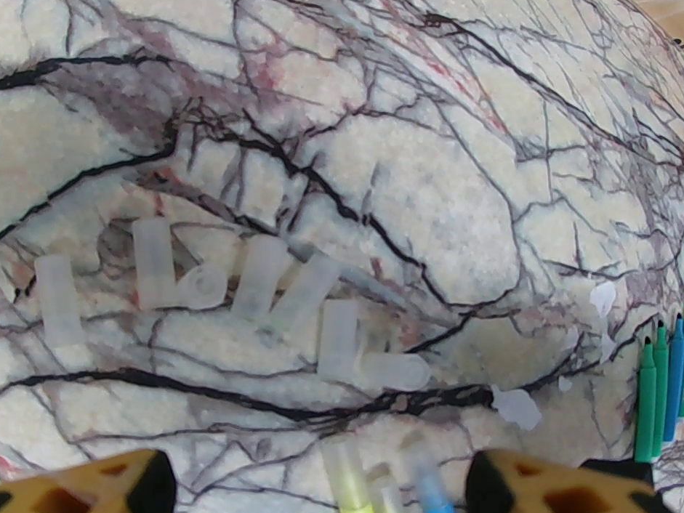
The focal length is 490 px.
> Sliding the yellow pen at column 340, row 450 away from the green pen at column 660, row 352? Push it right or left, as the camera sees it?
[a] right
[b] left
[b] left
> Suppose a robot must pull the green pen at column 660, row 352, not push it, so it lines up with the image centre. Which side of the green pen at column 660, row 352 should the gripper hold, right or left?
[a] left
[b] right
[a] left
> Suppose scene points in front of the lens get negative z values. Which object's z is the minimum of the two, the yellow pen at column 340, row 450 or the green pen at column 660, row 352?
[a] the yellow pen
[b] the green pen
[b] the green pen
